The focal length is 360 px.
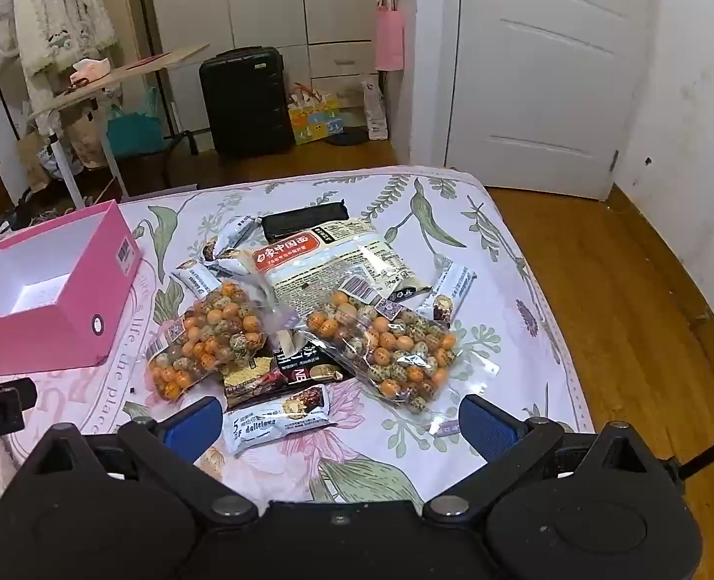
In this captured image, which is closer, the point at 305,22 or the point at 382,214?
the point at 382,214

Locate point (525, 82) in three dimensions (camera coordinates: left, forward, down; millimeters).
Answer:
(-644, 1134, -797)

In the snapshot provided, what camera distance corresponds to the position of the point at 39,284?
0.479 metres

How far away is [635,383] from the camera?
85.9 centimetres

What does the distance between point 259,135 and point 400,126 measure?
0.665 meters

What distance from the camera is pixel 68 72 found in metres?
1.060

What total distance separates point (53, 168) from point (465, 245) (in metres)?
1.980

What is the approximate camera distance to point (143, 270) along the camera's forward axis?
483mm

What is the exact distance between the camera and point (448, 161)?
1.404 metres

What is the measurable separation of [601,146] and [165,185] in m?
1.978

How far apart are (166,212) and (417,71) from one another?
1.015 metres

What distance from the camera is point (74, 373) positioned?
35.4 cm

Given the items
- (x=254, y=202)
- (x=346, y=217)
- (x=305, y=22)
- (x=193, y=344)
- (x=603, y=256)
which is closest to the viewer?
(x=193, y=344)

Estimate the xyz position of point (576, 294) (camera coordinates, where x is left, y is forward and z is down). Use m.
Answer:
(-0.750, 1.104, 0.002)

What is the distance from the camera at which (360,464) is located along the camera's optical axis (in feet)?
0.962

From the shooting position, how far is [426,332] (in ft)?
1.174

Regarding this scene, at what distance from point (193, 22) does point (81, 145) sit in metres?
0.796

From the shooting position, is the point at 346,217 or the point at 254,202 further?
the point at 254,202

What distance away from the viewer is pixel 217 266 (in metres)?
0.451

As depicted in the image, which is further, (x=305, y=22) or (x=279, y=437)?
(x=305, y=22)

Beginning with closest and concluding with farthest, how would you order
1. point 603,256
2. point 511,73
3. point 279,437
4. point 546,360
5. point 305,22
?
point 279,437 → point 546,360 → point 511,73 → point 603,256 → point 305,22

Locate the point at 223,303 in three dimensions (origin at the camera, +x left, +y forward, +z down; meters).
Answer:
(0.133, 0.354, 0.013)

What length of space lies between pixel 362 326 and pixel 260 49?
1595mm
